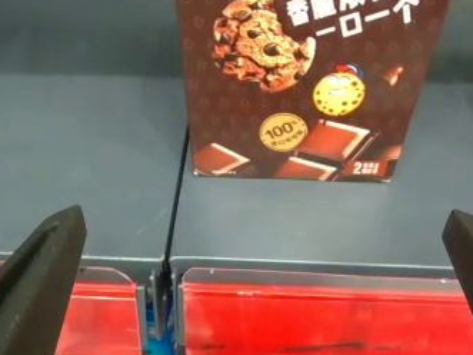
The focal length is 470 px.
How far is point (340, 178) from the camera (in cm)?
21.4
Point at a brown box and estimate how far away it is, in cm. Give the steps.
Pixel: (309, 50)
Endpoints: (186, 80), (423, 80)
Apparent size = 423 - 186 = 237 px
Physical size ~ 9.2 cm
Distance from the camera = focal length * physical size / apparent size = 470 * 9.2 / 237 = 18.2 cm
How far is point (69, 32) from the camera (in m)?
0.298
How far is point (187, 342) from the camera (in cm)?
19.8
